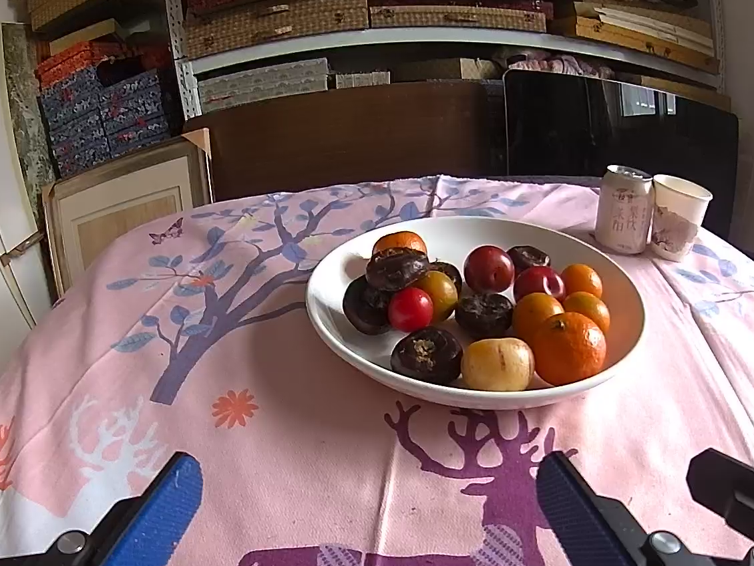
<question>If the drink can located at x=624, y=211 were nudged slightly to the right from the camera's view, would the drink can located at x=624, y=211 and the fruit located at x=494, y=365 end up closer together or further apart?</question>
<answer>Further apart</answer>
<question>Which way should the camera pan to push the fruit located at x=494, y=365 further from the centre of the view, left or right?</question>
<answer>Left</answer>
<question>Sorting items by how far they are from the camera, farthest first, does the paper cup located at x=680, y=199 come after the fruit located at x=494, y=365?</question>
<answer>No</answer>
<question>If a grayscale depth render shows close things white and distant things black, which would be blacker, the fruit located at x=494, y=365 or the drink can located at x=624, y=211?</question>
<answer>The drink can</answer>
